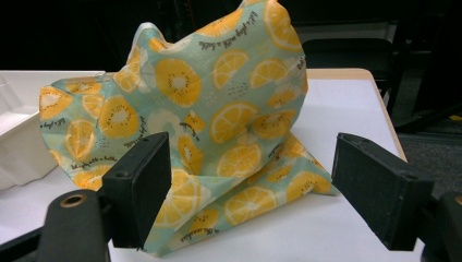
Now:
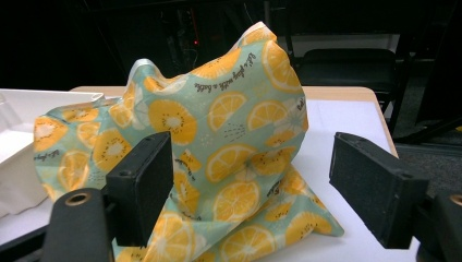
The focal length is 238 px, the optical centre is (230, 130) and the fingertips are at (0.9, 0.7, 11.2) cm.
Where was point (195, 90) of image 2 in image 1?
[199, 48]
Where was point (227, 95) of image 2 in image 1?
[230, 53]
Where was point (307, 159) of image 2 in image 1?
[306, 131]
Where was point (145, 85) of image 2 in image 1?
[150, 46]
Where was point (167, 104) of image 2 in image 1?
[172, 63]
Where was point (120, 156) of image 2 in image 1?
[125, 124]
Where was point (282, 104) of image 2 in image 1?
[283, 63]
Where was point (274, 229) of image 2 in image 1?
[275, 188]
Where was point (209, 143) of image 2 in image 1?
[213, 101]
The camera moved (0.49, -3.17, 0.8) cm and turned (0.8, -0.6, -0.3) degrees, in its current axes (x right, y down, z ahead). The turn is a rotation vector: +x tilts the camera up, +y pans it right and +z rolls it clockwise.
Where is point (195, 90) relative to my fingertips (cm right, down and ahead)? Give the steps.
Same point in image 1: (199, 48)
Lens distortion: small
Corrected for the turn = (199, 48) rotated by (-0.8, 0.6, 0.3) degrees = (202, 52)
Disparity in y = 52 - 90 = -38 px
Pixels from centre = 52 - 130 = -78 px
Depth = (focal length · move down - pixels from centre · move ahead) / disparity = (238 · (-3.17) - (-78) · 0.8) / (-38) = (-754.46 - (-62.4)) / (-38) = -692.06 / (-38) = 18.2 cm
Right of the camera = (x - centre x) · depth / focal length = (195 - 230) · 18.2 / 238 = -2.7 cm
Down from the camera = (y - centre y) · depth / focal length = (90 - 130) · 18.2 / 238 = -3.1 cm
Offset = (right, down, depth) - fingertips = (-2.7, -3.1, 18.2) - (0.9, 0.7, 11.2) = (-3.6, -3.8, 7.0) cm
Would the fingertips close on that exact spot? no
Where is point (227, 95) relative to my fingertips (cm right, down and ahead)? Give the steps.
Same point in image 1: (230, 53)
Lens distortion: small
Corrected for the turn = (230, 53) rotated by (-0.8, 0.6, 0.3) degrees = (233, 57)
Disparity in y = 57 - 95 = -38 px
Pixels from centre = 57 - 130 = -73 px
Depth = (focal length · move down - pixels from centre · move ahead) / disparity = (238 · (-3.17) - (-73) · 0.8) / (-38) = (-754.46 - (-58.4)) / (-38) = -696.06 / (-38) = 18.3 cm
Right of the camera = (x - centre x) · depth / focal length = (227 - 230) · 18.3 / 238 = -0.2 cm
Down from the camera = (y - centre y) · depth / focal length = (95 - 130) · 18.3 / 238 = -2.7 cm
Offset = (right, down, depth) - fingertips = (-0.2, -2.7, 18.3) - (0.9, 0.7, 11.2) = (-1.1, -3.4, 7.1) cm
Would the fingertips close on that exact spot? no
